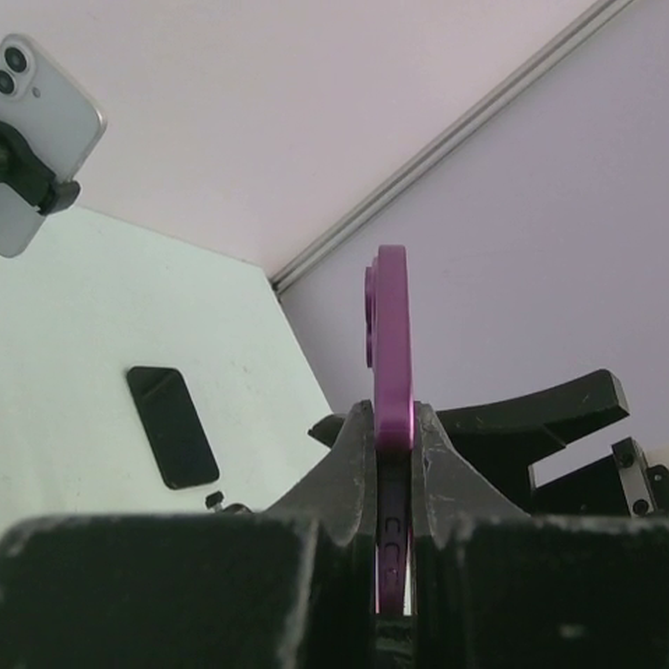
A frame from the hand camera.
Question: Advance the TCP 500 millimetres along its approach direction: would it remain short of the white phone? Yes or no?
Answer: No.

Question: The white phone, relative to the gripper: left side or right side?
Answer: Left.

